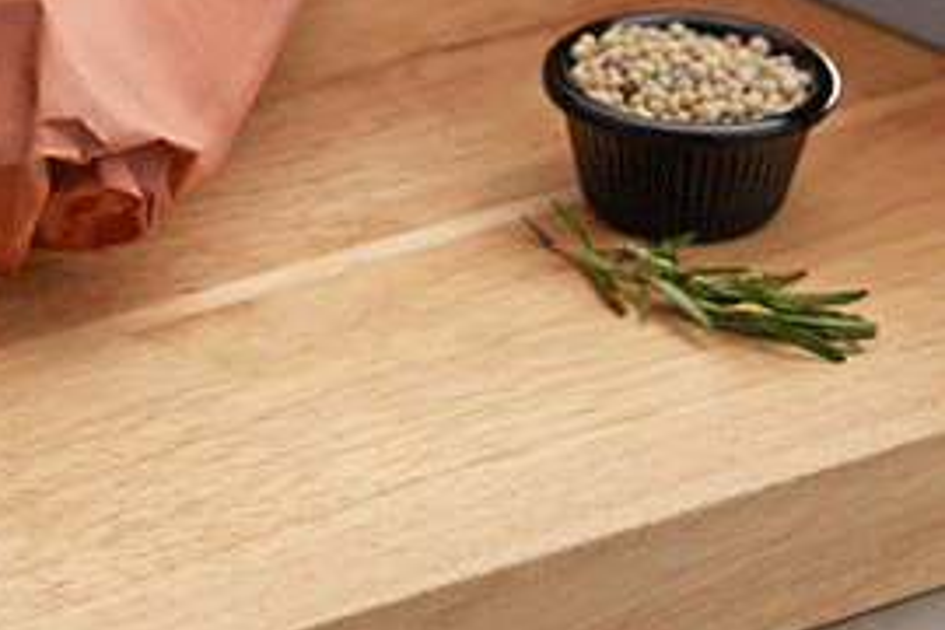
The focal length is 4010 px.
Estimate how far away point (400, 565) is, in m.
0.906
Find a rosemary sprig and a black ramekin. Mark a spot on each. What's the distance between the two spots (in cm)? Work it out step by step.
Rosemary sprig: at (715, 292), depth ≈ 99.1 cm
Black ramekin: at (687, 152), depth ≈ 100.3 cm
Offset across the image ≈ 3.4 cm
Depth offset = 100.3 - 99.1 = 1.2 cm
Straight-line distance = sqrt(offset across the image^2 + depth offset^2) = sqrt(3.4^2 + 1.2^2) = 3.6 cm
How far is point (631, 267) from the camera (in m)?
1.008
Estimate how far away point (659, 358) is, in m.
0.977
